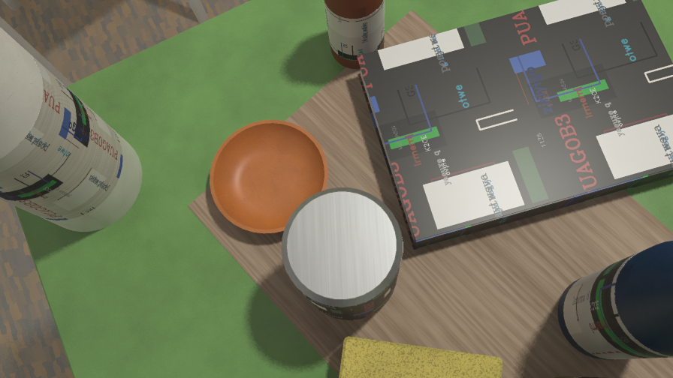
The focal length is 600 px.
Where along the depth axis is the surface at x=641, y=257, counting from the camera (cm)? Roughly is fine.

Roughly 32 centimetres from the viewpoint.

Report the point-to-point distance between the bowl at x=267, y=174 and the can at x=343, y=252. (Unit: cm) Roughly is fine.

About 15 centimetres apart.

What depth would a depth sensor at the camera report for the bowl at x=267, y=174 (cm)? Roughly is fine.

49 centimetres, roughly.

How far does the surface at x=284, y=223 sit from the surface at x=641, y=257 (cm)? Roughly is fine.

25 centimetres

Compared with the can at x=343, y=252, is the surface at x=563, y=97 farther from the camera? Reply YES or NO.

YES

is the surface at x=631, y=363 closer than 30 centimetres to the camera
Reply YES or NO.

NO

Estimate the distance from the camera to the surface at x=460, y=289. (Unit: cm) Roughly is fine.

The camera is 45 centimetres from the surface at x=460, y=289.

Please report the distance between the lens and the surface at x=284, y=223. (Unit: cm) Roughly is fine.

Somewhere near 46 centimetres.

